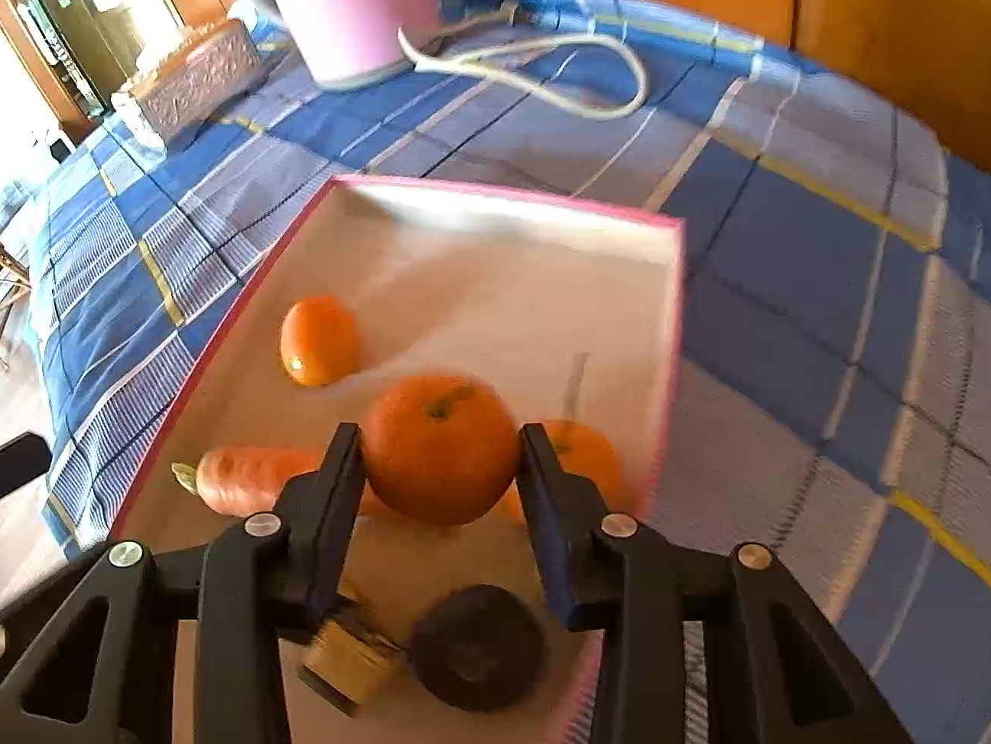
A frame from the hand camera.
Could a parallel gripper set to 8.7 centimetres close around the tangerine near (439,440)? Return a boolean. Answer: True
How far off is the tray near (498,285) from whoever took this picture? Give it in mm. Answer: Close to 222 millimetres.
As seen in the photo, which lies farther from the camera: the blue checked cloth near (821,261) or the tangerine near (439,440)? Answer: The blue checked cloth, by depth.
